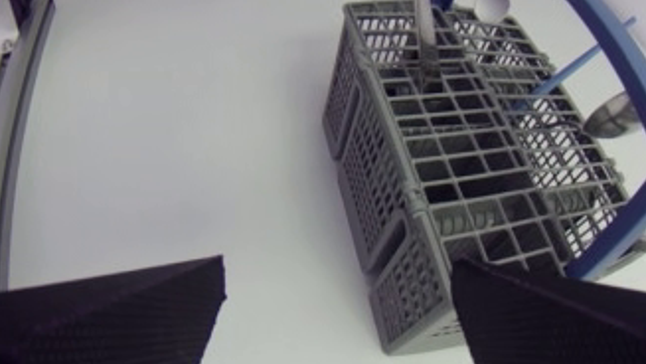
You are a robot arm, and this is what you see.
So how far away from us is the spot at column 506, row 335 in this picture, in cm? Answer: approximately 7.8 centimeters
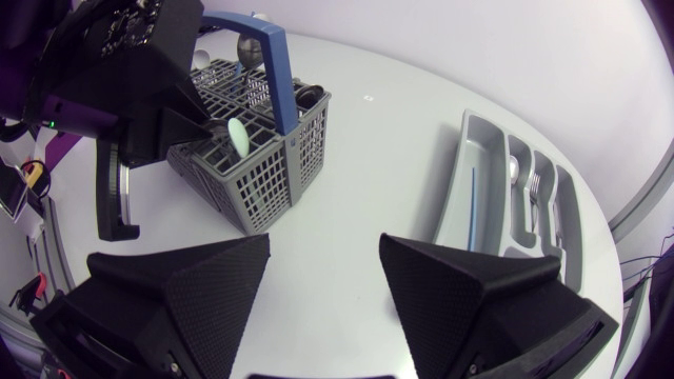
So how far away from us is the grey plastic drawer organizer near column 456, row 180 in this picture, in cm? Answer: approximately 26.8 centimeters
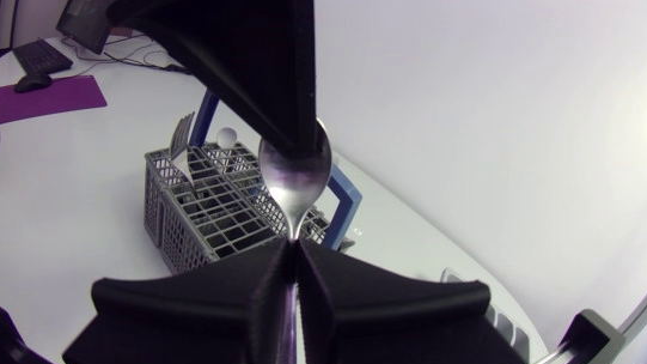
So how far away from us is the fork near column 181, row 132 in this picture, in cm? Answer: approximately 22.3 centimeters
